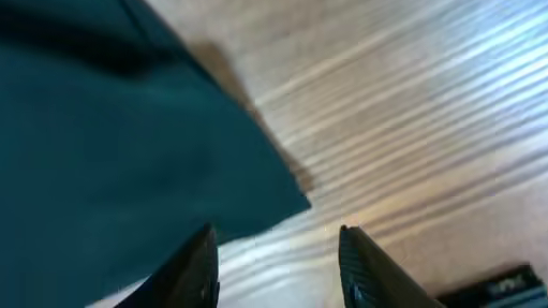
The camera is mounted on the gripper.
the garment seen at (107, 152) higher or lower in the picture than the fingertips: higher
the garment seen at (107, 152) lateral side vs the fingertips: left
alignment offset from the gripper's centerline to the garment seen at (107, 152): left: 10.8 cm, down: 3.7 cm
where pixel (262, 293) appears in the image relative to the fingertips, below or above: below
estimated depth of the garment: 20.9 cm
